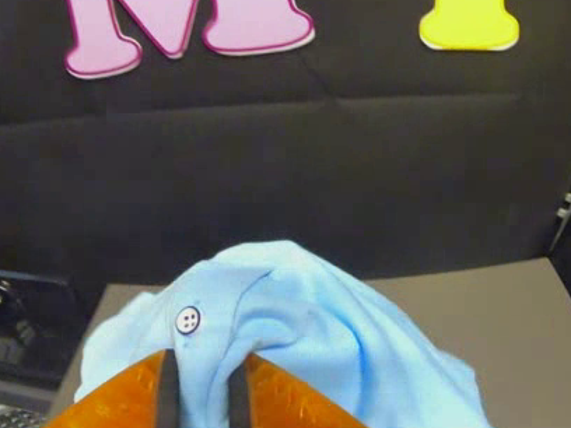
Prompt: Which is nearest the camera out of the bare grey counter located at (x=532, y=371) and the point at (x=237, y=400)? Answer in JSON.
Response: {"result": "point at (x=237, y=400)"}

Prompt: Relative to the camera, is the point at (x=342, y=168) nearer than the point at (x=456, y=266)? Answer in JSON.
Response: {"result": true}

Prompt: Okay, the point at (x=53, y=246) versus the point at (x=168, y=351): which one's closer to the camera? Answer in JSON.
Response: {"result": "point at (x=168, y=351)"}

Prompt: How distant is the bare grey counter located at (x=532, y=371) from the point at (x=185, y=98)? Report lengths in centimeters. Answer in JSON.
Response: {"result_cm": 56.8}

Prompt: Which is nearer to us in this shot, the point at (x=185, y=98) or the point at (x=511, y=340)? Answer in JSON.
Response: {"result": "point at (x=511, y=340)"}

Prompt: How far is the point at (x=237, y=400) to the point at (x=511, y=340)? Report lengths in centimeters. Answer in JSON.
Response: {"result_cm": 24.5}

